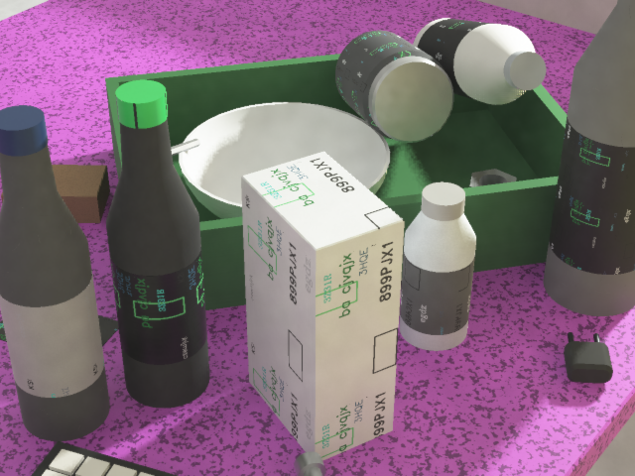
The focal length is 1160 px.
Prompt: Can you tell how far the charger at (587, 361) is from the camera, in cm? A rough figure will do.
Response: Depth: 82 cm.

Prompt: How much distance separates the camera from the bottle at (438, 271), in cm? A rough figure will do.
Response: Looks like 81 cm.

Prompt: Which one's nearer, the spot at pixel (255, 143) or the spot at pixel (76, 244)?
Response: The closer one is the spot at pixel (76, 244).

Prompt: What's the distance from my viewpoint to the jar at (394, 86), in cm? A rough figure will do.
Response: I'd say 95 cm.

